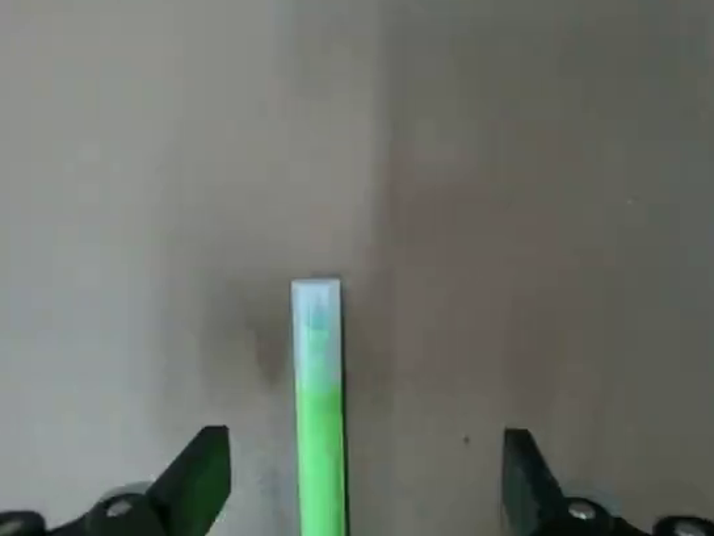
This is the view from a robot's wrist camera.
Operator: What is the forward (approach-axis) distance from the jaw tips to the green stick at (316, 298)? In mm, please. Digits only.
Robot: 11
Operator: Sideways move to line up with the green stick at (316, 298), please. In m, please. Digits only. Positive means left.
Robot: 0.017
